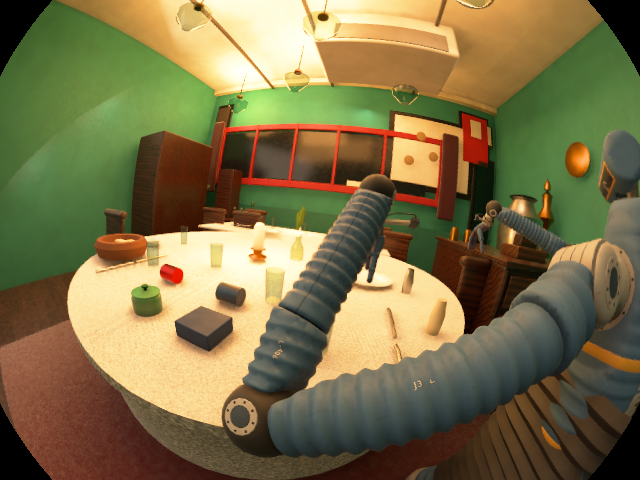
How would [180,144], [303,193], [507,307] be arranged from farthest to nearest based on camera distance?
[303,193] > [180,144] > [507,307]

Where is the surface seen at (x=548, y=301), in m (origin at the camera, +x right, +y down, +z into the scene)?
(0.255, 0.069, 0.137)

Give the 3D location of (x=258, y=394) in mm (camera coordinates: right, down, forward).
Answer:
(-73, 184, 205)

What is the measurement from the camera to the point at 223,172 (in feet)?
12.30

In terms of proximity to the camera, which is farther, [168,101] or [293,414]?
[168,101]

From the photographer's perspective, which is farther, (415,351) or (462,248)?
(462,248)

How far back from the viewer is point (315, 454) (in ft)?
0.51

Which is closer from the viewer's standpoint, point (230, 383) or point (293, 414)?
point (293, 414)

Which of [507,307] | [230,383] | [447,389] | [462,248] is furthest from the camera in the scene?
[462,248]

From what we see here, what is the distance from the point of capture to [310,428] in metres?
0.16

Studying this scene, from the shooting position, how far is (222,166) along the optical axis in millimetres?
4154

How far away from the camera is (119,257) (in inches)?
30.77

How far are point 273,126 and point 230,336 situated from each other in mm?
4176

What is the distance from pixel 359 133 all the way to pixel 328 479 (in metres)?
4.32

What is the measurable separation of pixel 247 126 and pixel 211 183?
4.664 ft

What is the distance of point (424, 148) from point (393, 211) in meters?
1.31

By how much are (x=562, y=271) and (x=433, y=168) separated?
3.84 m

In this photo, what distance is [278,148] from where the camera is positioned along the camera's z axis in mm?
3865

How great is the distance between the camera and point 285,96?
3.80 m

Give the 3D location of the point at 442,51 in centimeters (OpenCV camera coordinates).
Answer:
(138.3, -212.8, 149.9)

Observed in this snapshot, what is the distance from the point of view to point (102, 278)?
0.59 m

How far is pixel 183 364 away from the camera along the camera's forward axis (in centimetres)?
36.7

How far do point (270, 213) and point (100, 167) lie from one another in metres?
3.27
